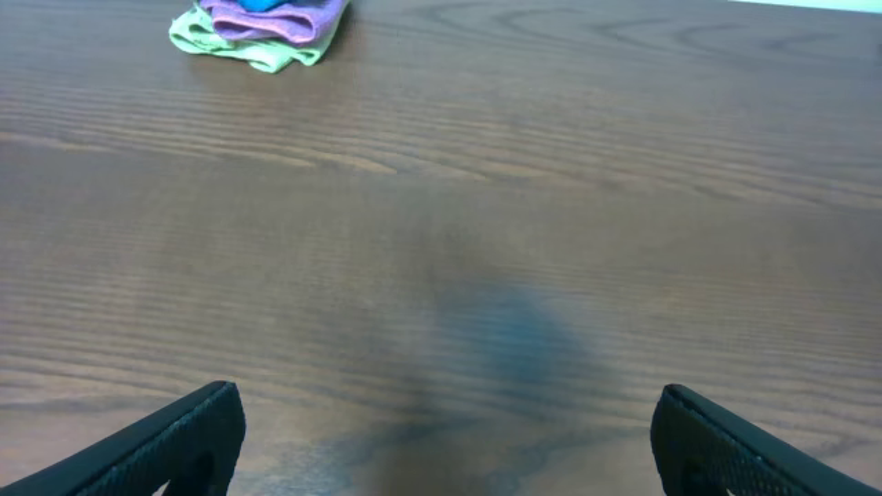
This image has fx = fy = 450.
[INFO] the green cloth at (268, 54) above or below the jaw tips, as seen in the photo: above
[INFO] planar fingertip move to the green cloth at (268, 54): 6.2 inches to the left, 2.1 inches up
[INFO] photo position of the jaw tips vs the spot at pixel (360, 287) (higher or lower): lower
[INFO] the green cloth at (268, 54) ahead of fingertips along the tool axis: 14.4 inches
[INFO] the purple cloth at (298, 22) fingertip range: 15.4 inches
